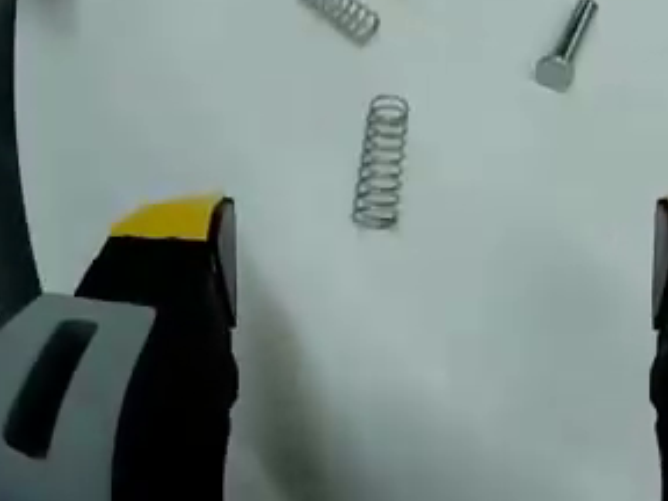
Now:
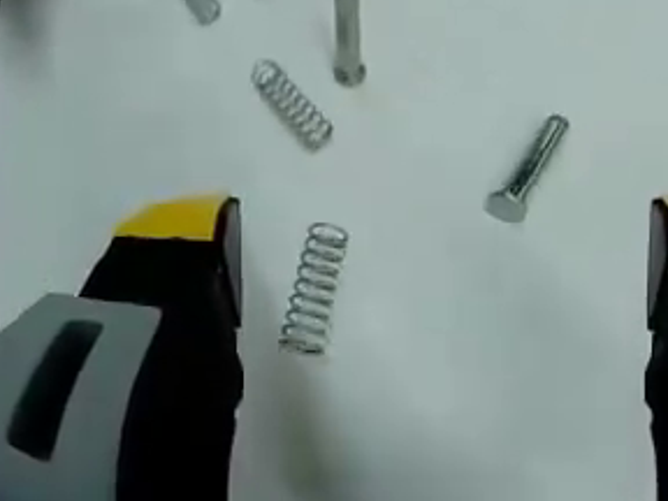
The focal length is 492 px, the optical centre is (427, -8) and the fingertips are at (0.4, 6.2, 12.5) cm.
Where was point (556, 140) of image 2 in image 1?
[589, 15]
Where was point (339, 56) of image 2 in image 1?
out of view
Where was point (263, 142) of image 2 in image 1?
[310, 42]
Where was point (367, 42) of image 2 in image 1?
out of view
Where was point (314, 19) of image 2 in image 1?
out of view
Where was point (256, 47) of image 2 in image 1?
out of view
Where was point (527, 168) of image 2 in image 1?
[568, 35]
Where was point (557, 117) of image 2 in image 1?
out of view
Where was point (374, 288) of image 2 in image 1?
[430, 172]
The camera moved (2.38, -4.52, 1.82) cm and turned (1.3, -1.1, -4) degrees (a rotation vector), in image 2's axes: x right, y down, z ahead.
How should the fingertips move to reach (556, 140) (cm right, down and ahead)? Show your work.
Same point in image 1: (589, 15)
Lens distortion: small
Without the rotation = (589, 15) rotated by (-1.3, 1.1, 4) degrees = (597, 38)
Disparity in y = 38 − 140 = -102 px
Pixels from centre = 38 − (-8) = 46 px
Depth = (focal length × move down − pixels from centre × move ahead) / disparity = (492 × (-4.52) − 46 × 1.82) / (-102) = (-2223.84 − 83.72) / (-102) = -2307.56 / (-102) = 22.6 cm
Right of the camera ≈ 6.2 cm
Down from the camera ≈ 7.2 cm
From the fingertips = (right, down, depth) − fingertips = (6.2, 7.2, 22.6) − (0.4, 6.2, 12.5) = (5.8, 1.0, 10.1) cm
Would the fingertips close on that exact spot? no
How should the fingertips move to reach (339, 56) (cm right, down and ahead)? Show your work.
Same point in image 1: out of view, so can't triangulate
Depth ≈ 24.1 cm
Right of the camera = (x − centre x) × depth / focal length = (339 − 427) × 24.1 / 492 = -4.3 cm
Down from the camera = (y − centre y) × depth / focal length = (56 − (-8)) × 24.1 / 492 = 3.1 cm
From the fingertips = (right, down, depth) − fingertips = (-4.3, 3.1, 24.1) − (0.4, 6.2, 12.5) = (-4.7, -3.1, 11.6) cm
Would the fingertips close on that exact spot? no
